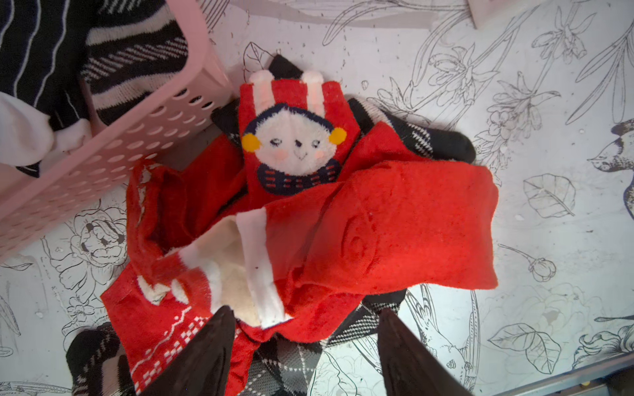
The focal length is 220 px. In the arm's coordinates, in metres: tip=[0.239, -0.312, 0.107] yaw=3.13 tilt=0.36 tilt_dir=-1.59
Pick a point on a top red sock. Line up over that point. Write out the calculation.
Top red sock: at (295, 144)
Going straight down, the gripper lands at: (306, 280)
Gap right in the image ≈ -0.007 m
Gap up in the image ≈ 0.075 m
Image right, in the arm's axes = (cos(yaw), sin(yaw)) = (cos(3.13), sin(3.13)) = (-1.000, 0.012)
Image up, in the arm's axes = (-sin(yaw), cos(yaw)) = (-0.012, -1.000)
Move = gap right × image right + gap up × image up = -0.007 × (-1.000, 0.012) + 0.075 × (-0.012, -1.000) = (0.006, -0.075) m
Goal = tip + move = (0.239, -0.312) + (0.006, -0.075) = (0.245, -0.387) m
Length of the move = √(0.006² + (-0.075)²) = 0.075 m
Already lined up (within 0.02 m)? 0.075 ≥ 0.02, so no
